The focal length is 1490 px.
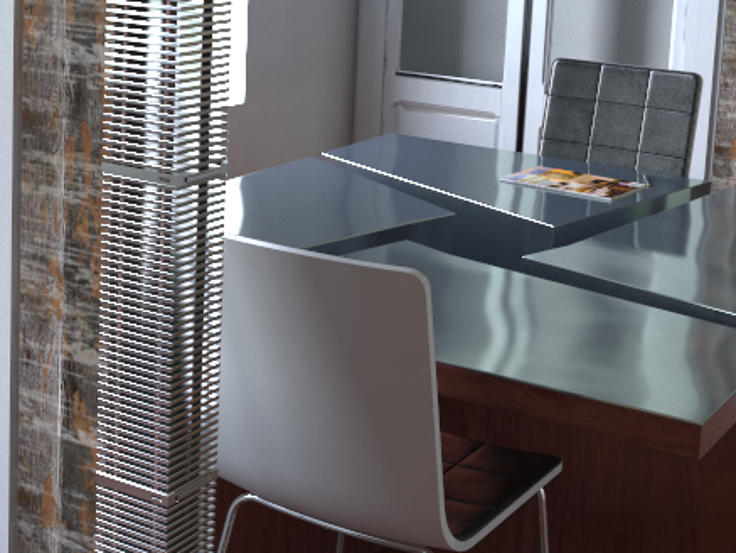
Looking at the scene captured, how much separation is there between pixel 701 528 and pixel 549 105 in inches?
67.3

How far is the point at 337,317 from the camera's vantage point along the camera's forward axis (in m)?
2.13

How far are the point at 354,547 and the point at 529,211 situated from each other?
88 cm

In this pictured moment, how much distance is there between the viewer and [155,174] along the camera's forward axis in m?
1.75

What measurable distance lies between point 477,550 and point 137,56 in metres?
1.72

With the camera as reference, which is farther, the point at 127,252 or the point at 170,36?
the point at 127,252

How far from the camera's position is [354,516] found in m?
2.30

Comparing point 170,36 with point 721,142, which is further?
point 721,142

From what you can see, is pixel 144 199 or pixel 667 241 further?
pixel 667 241

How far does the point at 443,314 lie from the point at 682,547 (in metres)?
0.61

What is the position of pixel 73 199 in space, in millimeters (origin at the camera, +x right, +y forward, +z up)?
(-369, 1851, 95)

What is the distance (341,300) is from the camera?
2.11 metres

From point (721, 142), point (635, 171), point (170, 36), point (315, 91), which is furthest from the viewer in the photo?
point (315, 91)

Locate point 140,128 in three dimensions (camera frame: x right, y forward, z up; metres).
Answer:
(-0.27, 1.74, 0.17)

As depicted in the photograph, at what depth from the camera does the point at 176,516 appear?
6.12 ft

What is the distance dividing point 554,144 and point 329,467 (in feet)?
7.09

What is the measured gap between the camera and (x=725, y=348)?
265 centimetres

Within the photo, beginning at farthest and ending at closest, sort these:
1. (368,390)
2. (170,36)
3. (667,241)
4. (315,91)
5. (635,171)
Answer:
(315,91)
(635,171)
(667,241)
(368,390)
(170,36)

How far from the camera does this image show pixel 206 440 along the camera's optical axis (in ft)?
6.22

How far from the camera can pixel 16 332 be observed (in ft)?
6.49

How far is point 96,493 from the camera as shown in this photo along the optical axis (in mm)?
1933

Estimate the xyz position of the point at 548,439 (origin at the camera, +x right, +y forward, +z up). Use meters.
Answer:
(0.35, 2.99, -0.31)

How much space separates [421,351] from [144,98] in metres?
0.58
